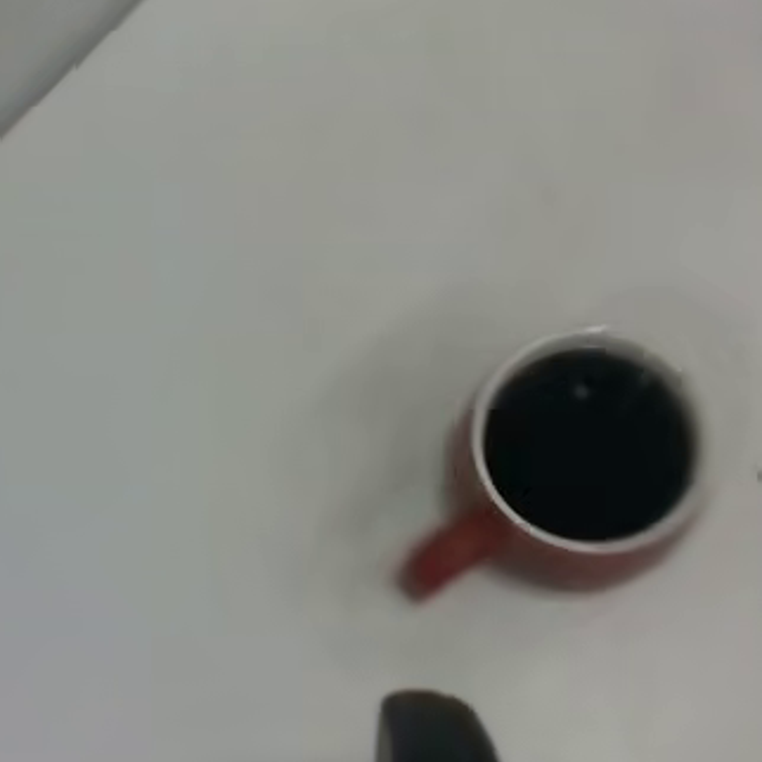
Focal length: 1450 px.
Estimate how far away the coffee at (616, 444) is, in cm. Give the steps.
Real size ≈ 7.1 cm
Edges: (483, 444), (694, 444)
Size in pixels = 694 - 483 = 211 px
Depth = focal length × real size / size in pixels = 1450 × 7.1 / 211 = 48.8 cm
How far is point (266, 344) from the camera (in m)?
0.628
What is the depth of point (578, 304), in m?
0.607
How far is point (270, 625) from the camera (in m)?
0.601
